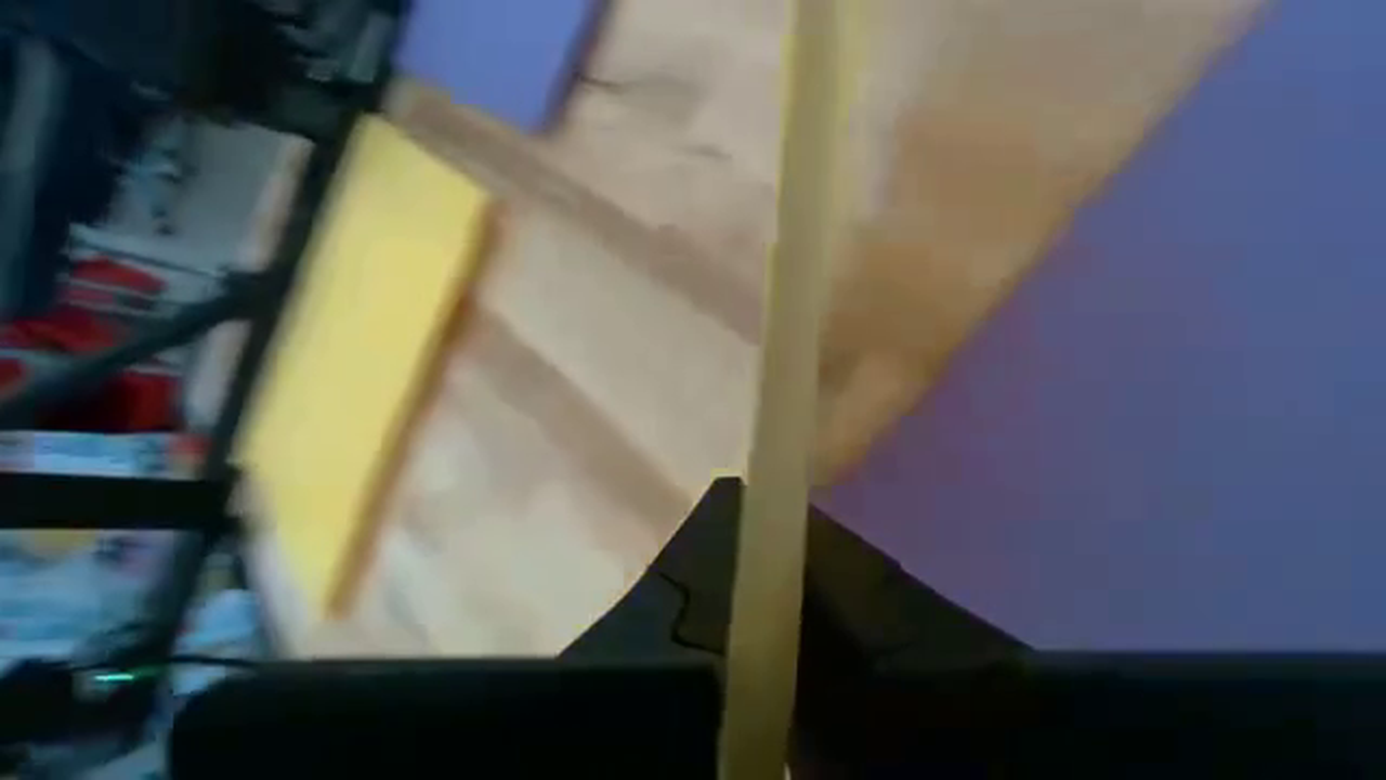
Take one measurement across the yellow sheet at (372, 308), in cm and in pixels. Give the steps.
True size ≈ 31.4 cm
Edge pixels: (283, 549), (428, 157)
Apparent size = √((428 - 283)² + (549 - 157)²) = 418 px
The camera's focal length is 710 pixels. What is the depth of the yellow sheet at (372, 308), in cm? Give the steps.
Distance from the camera = focal length × true size / apparent size = 710 × 31.4 / 418 = 53.3 cm
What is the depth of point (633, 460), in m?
0.32
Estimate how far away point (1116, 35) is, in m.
0.21
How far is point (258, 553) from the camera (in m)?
0.57
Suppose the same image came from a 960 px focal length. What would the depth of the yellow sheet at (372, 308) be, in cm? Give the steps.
Distance from the camera = focal length × true size / apparent size = 960 × 31.4 / 418 = 72.1 cm
